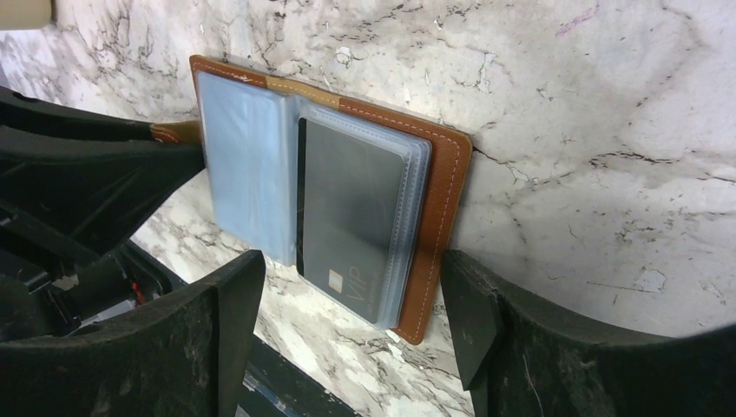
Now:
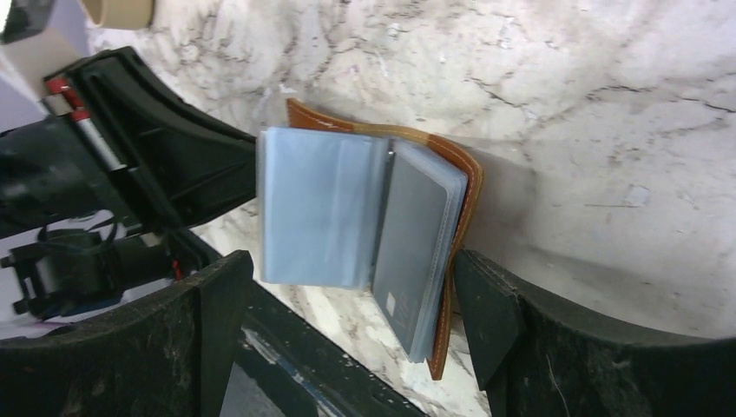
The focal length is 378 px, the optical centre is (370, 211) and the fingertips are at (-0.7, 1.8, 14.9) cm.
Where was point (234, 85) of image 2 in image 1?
[164, 102]
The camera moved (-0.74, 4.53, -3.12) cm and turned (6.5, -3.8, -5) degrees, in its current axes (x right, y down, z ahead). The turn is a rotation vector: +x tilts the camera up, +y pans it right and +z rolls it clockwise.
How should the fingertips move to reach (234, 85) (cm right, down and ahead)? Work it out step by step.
In image 1: (164, 102)
Lens distortion: small
Corrected for the turn = (164, 102) rotated by (-6.5, 3.8, 5) degrees = (208, 135)
Shift in y = 135 - 85 = 50 px
Pixels from centre = 135 - 211 = -76 px
Depth = (focal length * move down - pixels from centre * move ahead) / shift = (378 * 4.53 - (-76) * (-3.12)) / 50 = (1712.34 - 237.12) / 50 = 1475.22 / 50 = 29.5 cm
Right of the camera = (x - centre x) * depth / focal length = (234 - 370) * 29.5 / 378 = -10.6 cm
Down from the camera = (y - centre y) * depth / focal length = (85 - 211) * 29.5 / 378 = -9.8 cm
From the fingertips = (right, down, depth) - fingertips = (-10.6, -9.8, 29.5) - (-0.7, 1.8, 14.9) = (-9.9, -11.6, 14.6) cm
Would closing now pinch that exact spot? no
